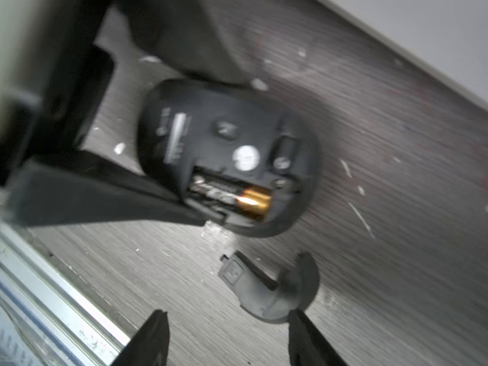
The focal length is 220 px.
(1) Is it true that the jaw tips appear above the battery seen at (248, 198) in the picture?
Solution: No
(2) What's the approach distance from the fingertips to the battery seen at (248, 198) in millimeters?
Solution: Around 25 millimetres
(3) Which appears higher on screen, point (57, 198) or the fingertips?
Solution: Point (57, 198)
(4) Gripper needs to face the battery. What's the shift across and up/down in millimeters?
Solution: 7 millimetres to the right; 42 millimetres up
